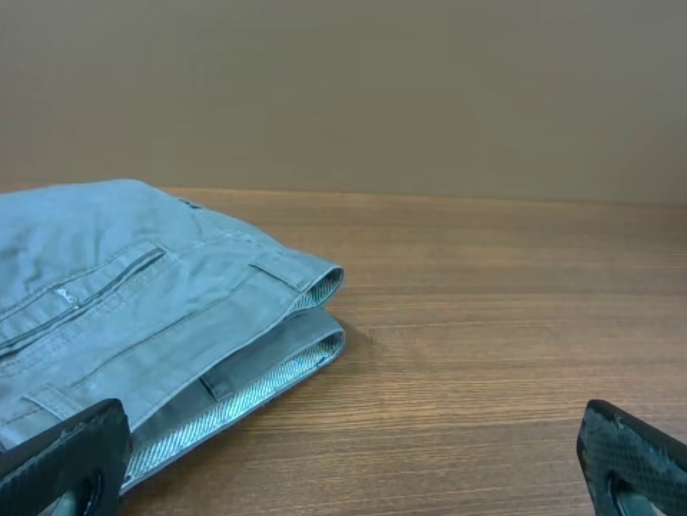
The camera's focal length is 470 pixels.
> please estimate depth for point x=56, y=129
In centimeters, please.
55.2 centimeters
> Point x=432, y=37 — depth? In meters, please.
0.528 meters
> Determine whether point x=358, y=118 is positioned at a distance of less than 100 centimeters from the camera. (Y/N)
Y
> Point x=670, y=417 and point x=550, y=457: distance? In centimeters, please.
11.4 centimeters
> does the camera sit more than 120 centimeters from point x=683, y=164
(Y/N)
N
